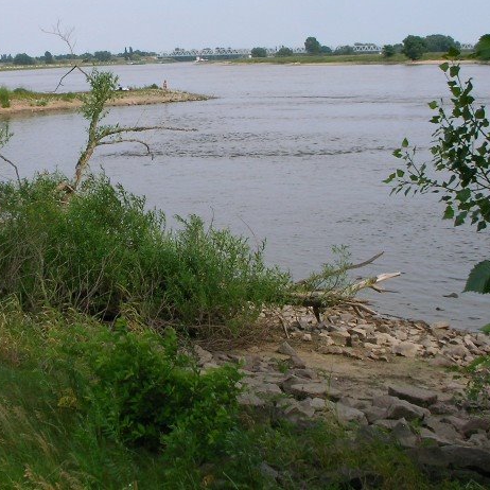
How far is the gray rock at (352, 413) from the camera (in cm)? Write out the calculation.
Edges: (333, 409), (368, 423)
Actual size ≈ 28.4 cm
Apparent size = sqrt((368 - 333)^2 + (423 - 409)^2) = 38 px
Focal length ≈ 850 px
Depth = focal length * actual size / apparent size = 850 * 28.4 / 38 = 635.3 cm
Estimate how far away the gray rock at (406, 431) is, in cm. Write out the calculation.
Edges: (394, 421), (414, 447)
Actual size ≈ 21.7 cm
Apparent size = sqrt((414 - 394)^2 + (447 - 421)^2) = 33 px
Depth = focal length * actual size / apparent size = 850 * 21.7 / 33 = 558.9 cm
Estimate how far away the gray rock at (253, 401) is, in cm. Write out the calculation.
Edges: (237, 398), (266, 404)
Actual size ≈ 21.8 cm
Apparent size = sqrt((266 - 237)^2 + (404 - 398)^2) = 30 px
Depth = focal length * actual size / apparent size = 850 * 21.8 / 30 = 617.7 cm
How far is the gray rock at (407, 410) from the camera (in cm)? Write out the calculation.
Edges: (387, 409), (428, 412)
Actual size ≈ 31.8 cm
Apparent size = sqrt((428 - 387)^2 + (412 - 409)^2) = 41 px
Depth = focal length * actual size / apparent size = 850 * 31.8 / 41 = 659.3 cm
